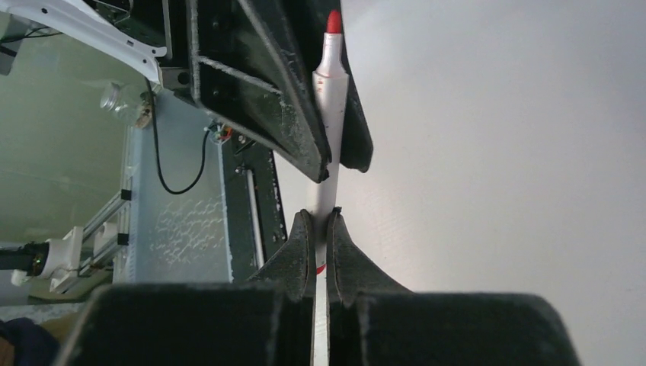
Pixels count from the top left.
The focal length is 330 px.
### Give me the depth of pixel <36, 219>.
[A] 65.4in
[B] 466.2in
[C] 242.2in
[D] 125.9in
A

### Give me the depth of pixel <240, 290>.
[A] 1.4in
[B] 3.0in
A

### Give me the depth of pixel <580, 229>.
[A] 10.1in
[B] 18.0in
A

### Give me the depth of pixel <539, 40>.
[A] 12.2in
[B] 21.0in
A

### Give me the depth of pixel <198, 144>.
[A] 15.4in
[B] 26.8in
B

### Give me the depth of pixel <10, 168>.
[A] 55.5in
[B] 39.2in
A

